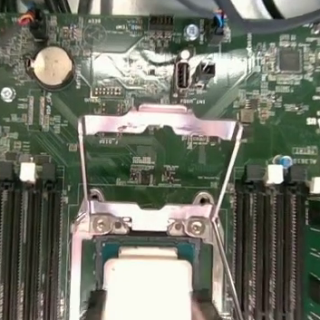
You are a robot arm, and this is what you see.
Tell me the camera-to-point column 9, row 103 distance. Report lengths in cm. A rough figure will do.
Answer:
Roughly 18 cm.
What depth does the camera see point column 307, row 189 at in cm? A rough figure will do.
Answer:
Roughly 18 cm.
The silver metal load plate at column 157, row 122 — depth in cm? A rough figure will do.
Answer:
Roughly 18 cm.
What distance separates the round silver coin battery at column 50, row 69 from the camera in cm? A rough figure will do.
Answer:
Roughly 18 cm.
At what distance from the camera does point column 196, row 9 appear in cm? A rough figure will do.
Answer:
Roughly 19 cm.
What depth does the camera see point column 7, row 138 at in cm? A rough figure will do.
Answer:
Roughly 18 cm.
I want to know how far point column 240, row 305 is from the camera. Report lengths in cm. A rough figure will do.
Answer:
Roughly 18 cm.
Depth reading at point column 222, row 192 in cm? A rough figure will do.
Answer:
Roughly 18 cm.
